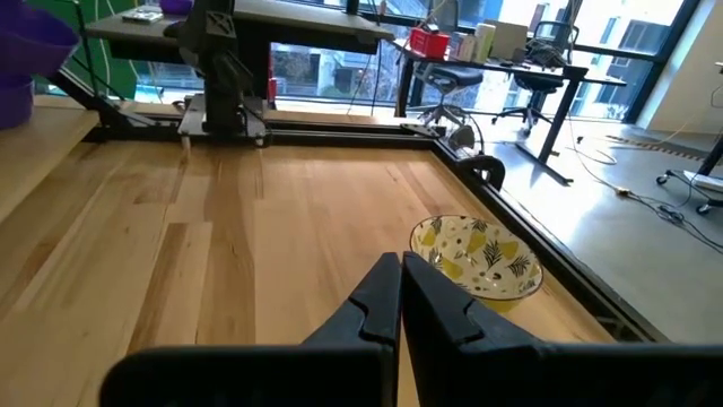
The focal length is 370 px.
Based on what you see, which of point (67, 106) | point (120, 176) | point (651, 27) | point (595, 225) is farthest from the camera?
point (651, 27)

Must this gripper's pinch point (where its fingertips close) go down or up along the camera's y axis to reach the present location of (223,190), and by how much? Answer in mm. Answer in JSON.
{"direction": "up", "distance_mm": 39}

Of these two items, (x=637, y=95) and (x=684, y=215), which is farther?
(x=637, y=95)

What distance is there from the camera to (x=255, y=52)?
100.3 centimetres

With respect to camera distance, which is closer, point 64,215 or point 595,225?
point 64,215

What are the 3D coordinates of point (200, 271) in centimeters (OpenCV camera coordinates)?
(-15.4, 6.0, 33.9)

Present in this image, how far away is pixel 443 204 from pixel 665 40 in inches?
212.04

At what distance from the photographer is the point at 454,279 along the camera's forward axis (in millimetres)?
374

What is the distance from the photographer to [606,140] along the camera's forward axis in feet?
13.199

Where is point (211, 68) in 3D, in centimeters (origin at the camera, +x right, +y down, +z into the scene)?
(-22.2, -19.8, 52.4)

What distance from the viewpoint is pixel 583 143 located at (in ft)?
12.505

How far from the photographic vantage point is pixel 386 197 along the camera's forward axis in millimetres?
512

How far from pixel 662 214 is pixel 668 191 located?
54.5 centimetres

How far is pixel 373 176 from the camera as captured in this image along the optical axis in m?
0.557

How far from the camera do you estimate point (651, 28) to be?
412.9 centimetres

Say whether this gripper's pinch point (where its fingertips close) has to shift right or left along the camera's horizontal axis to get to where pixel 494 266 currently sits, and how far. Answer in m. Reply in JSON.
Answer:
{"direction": "right", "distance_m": 0.118}

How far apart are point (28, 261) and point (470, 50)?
2398 millimetres

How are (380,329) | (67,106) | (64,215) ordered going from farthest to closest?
1. (67,106)
2. (64,215)
3. (380,329)

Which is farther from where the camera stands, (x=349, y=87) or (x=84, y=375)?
(x=349, y=87)

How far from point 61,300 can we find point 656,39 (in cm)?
569.1

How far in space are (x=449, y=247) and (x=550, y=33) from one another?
12.985 feet

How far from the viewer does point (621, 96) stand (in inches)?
177.52

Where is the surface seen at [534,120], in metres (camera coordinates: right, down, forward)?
(1.738, -0.893, 3.796)

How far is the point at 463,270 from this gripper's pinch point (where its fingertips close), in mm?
288

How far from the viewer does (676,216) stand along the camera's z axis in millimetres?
2685

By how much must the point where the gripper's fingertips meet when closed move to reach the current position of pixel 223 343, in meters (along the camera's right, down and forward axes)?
(-0.120, 0.085, 0.169)

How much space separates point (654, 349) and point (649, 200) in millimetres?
3560
